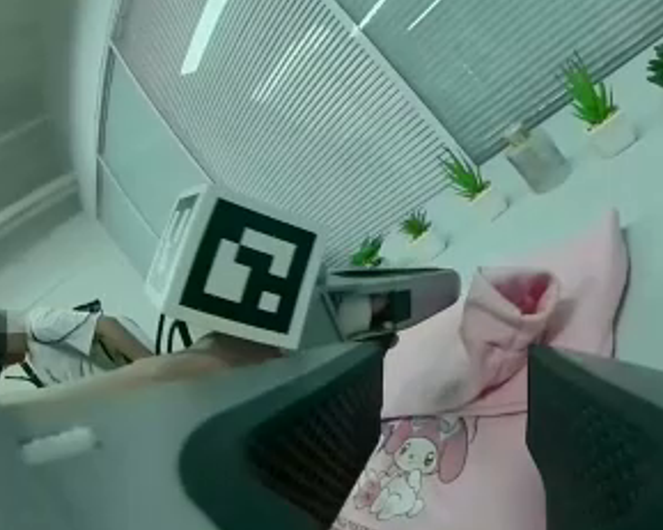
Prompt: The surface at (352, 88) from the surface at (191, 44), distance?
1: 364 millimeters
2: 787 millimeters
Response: 2

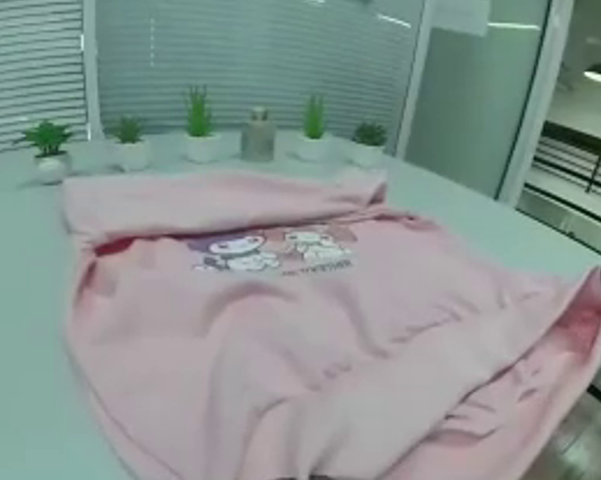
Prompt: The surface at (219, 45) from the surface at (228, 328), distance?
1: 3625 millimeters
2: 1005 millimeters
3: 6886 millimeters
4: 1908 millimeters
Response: 2

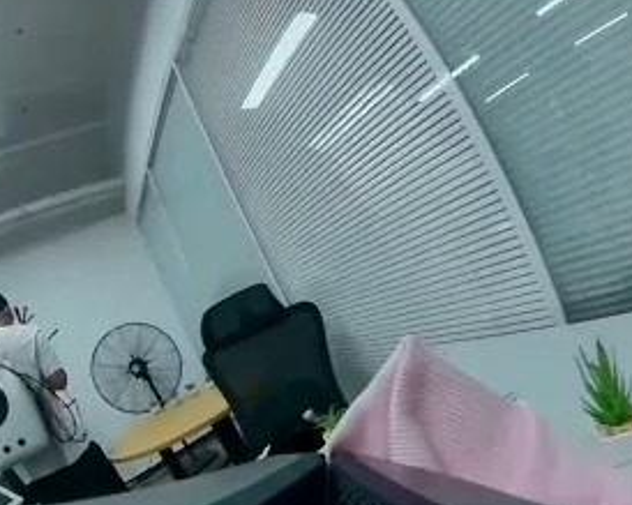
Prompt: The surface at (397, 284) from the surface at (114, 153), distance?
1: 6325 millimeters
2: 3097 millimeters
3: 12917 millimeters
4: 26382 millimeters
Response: 2

